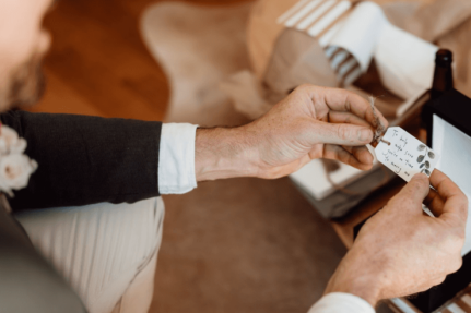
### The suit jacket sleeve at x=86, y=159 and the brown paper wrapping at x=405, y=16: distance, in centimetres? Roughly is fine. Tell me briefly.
Around 47 centimetres.

